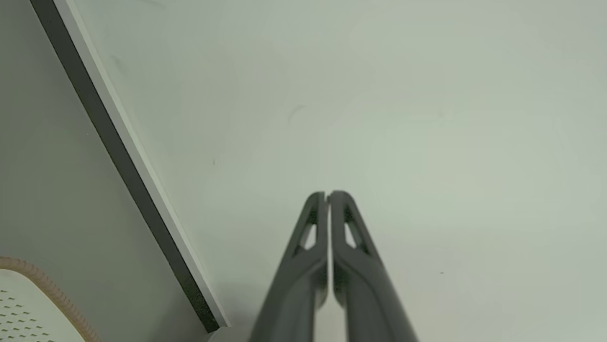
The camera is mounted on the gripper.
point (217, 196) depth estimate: 28 in
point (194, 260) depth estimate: 31 in
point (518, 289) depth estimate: 28 in
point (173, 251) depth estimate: 31 in
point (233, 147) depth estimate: 26 in
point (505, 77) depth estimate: 21 in
